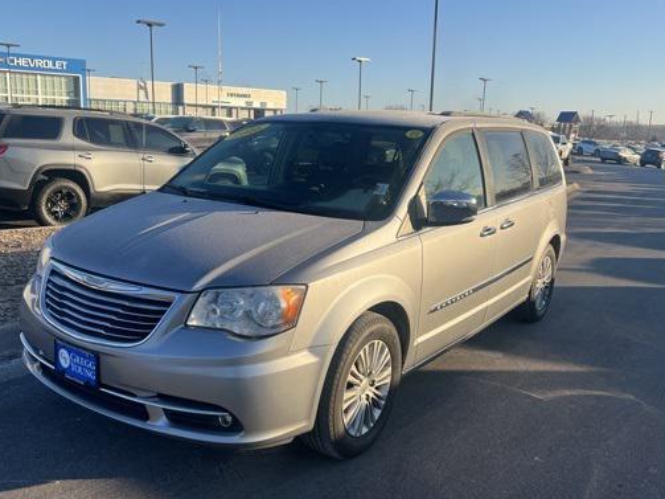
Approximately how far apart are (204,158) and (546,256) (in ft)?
10.7

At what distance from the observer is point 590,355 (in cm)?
540

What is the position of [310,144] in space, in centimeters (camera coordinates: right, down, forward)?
(-15, -70, 440)

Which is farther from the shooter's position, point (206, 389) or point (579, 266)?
point (579, 266)

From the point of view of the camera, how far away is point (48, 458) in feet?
10.8

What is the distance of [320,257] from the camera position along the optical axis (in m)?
3.15

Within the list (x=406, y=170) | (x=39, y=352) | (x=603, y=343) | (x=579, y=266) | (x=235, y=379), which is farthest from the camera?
(x=579, y=266)

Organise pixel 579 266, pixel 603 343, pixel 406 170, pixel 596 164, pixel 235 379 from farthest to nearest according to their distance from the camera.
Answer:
pixel 596 164
pixel 579 266
pixel 603 343
pixel 406 170
pixel 235 379

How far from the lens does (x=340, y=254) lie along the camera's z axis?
127 inches

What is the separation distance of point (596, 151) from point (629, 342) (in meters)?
53.6

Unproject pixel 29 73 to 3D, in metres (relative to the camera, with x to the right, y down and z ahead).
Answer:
(-30.99, -18.01, 65.37)

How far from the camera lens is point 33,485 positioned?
3077 mm

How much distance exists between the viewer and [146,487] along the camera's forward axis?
3116 mm

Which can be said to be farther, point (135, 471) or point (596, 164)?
point (596, 164)

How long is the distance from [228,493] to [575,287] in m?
5.74

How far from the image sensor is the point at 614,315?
6.63 metres

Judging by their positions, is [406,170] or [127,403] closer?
[127,403]

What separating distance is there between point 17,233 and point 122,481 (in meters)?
6.25

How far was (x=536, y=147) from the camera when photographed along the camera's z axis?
595cm

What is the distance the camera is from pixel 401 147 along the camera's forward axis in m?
4.14

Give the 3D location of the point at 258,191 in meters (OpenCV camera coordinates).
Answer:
(-0.47, -0.37, 4.14)

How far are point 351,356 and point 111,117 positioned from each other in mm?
8117

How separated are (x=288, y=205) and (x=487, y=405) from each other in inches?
72.7
